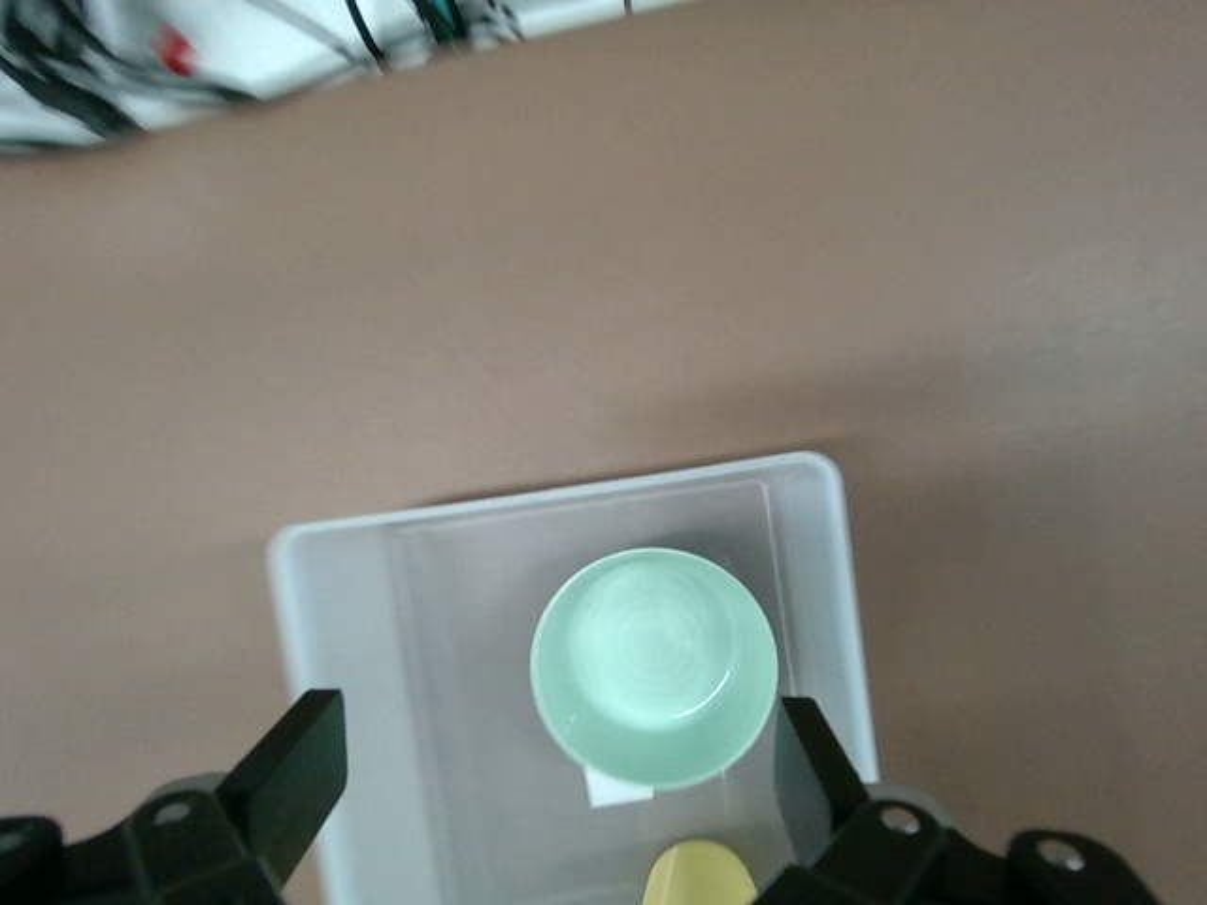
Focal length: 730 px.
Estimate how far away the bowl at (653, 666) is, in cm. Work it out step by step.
True size: about 12.4 cm
Edges: (537, 708), (770, 631)
Size in pixels = sqrt((770 - 537)^2 + (708 - 631)^2) = 245 px
Distance = focal length * true size / size in pixels = 730 * 12.4 / 245 = 36.9 cm
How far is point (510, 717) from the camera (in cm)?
40.7
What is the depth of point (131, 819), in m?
0.104
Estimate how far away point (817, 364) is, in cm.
39.1
